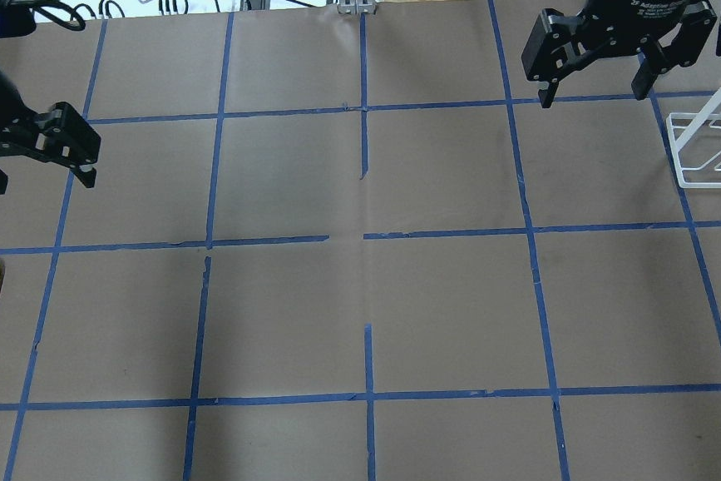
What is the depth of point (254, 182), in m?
0.939
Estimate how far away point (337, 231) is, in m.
0.893
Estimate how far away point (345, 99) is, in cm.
99.2
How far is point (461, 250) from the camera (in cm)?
86.6
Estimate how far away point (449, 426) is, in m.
0.765
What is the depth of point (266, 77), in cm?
102.5
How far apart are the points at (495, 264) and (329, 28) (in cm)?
52.9
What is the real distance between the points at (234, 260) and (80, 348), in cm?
25.1
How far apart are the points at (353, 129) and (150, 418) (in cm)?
54.0
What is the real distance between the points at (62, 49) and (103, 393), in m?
0.665
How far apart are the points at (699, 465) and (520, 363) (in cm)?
24.5
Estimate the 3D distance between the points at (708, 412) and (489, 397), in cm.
28.1
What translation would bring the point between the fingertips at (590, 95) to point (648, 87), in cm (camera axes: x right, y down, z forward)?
4.5, -0.1, -2.3
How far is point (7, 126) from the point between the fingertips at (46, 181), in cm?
10.8
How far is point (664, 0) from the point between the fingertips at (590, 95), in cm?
15.1
